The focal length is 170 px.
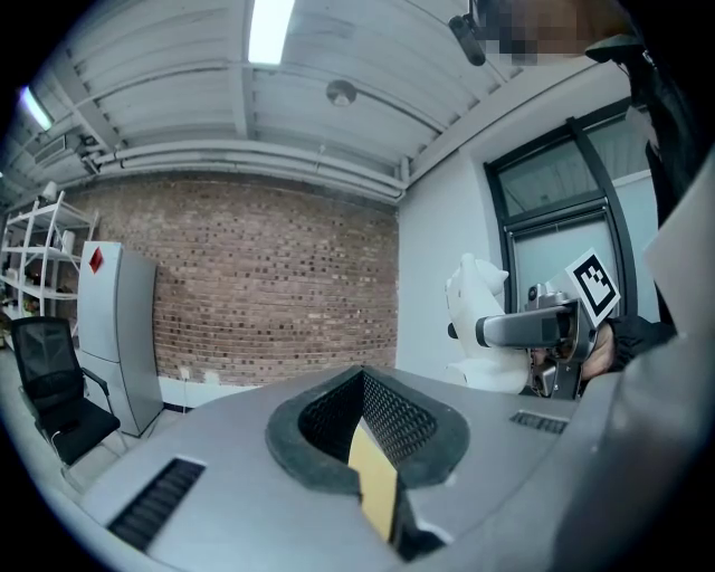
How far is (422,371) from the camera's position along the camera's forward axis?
1.52m

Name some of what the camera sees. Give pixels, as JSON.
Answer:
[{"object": "soap dish", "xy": [475, 317]}]

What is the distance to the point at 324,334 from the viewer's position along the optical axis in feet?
5.34

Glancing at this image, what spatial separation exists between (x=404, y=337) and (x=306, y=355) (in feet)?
3.55

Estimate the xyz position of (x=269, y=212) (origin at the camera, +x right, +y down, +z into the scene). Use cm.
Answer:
(-88.2, -70.6, 148.5)

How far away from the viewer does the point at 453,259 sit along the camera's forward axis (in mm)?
1324

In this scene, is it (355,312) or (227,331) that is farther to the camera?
(355,312)

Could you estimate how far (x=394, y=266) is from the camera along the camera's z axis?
2.02m

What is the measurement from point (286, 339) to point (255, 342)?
0.29 m

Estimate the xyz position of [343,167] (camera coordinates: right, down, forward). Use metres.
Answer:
(-0.144, -1.098, 1.390)

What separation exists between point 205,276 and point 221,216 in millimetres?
596

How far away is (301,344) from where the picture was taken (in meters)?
1.53

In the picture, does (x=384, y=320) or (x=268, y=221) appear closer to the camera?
(x=268, y=221)

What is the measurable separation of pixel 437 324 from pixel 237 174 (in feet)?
8.20

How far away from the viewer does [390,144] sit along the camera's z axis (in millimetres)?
1453

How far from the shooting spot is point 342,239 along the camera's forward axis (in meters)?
1.77

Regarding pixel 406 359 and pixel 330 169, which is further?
pixel 406 359

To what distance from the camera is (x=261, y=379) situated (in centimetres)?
135.0
